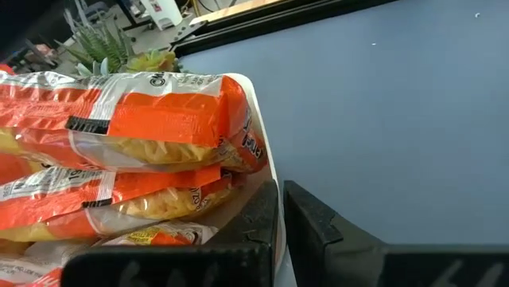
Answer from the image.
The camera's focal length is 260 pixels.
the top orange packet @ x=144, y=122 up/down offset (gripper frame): 1.3 in up
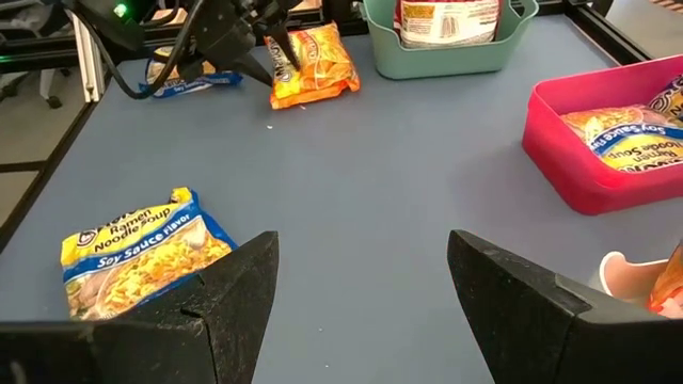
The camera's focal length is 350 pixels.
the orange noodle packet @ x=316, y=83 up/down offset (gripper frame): 1.1 in up
